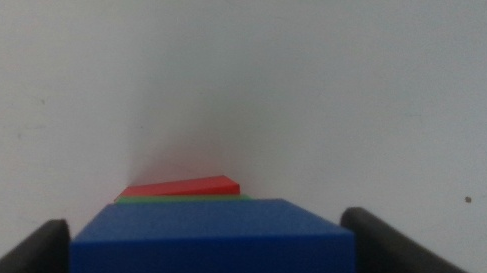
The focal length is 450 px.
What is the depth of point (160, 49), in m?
0.235
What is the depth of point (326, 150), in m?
0.242
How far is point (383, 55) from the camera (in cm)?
24.6
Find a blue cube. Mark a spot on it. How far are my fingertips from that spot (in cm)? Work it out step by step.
Where the fingertips would meet: at (211, 250), depth ≈ 11.9 cm
Blue cube: at (229, 256), depth ≈ 10.0 cm
Forward = object depth - fingertip depth = 10.0 - 11.9 = -1.9 cm
Right of the fingertips ≈ 0.3 cm
Down from the fingertips ≈ -0.4 cm
Distance = √(forward² + right² + down²) = √((-1.9)² + 0.3² + (-0.4)²) = 2.0 cm
